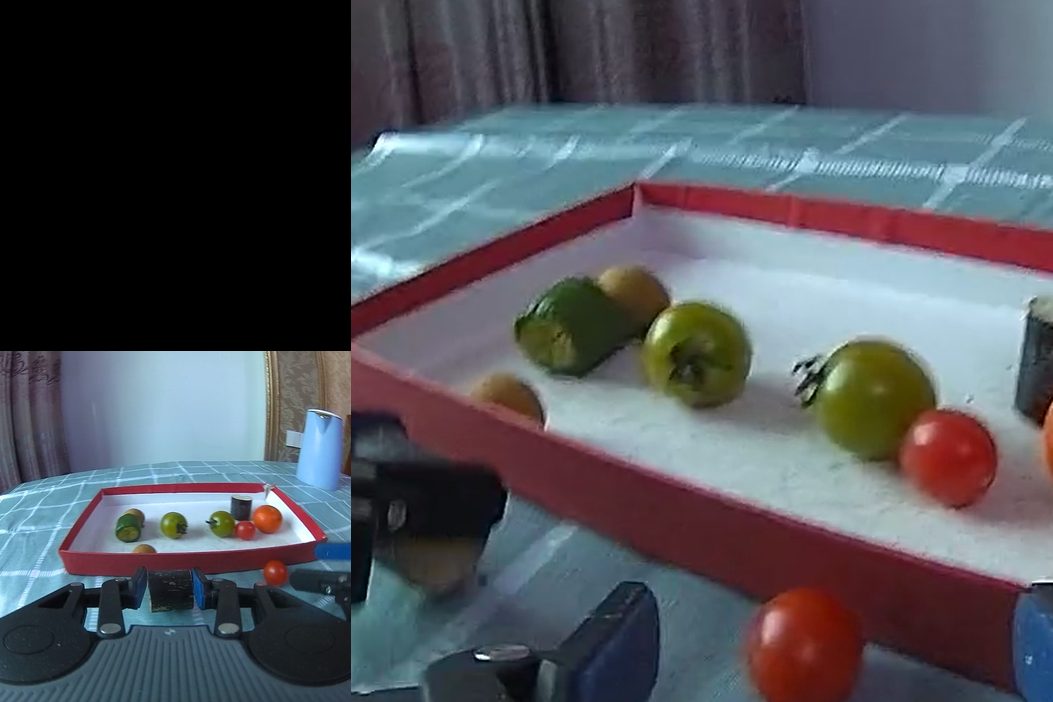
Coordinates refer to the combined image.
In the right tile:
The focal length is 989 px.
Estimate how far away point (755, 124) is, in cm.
70.3
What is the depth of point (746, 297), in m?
0.402
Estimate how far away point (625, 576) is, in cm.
24.7
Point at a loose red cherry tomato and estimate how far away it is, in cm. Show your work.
Location: (807, 651)
Opposite edges: (756, 616), (852, 693)
Span in pixels = sqrt((852 - 756)^2 + (693 - 616)^2) = 123 px
Physical span ≈ 2.5 cm
Distance from the camera = focal length * physical span / span in pixels = 989 * 2.5 / 123 = 20.1 cm
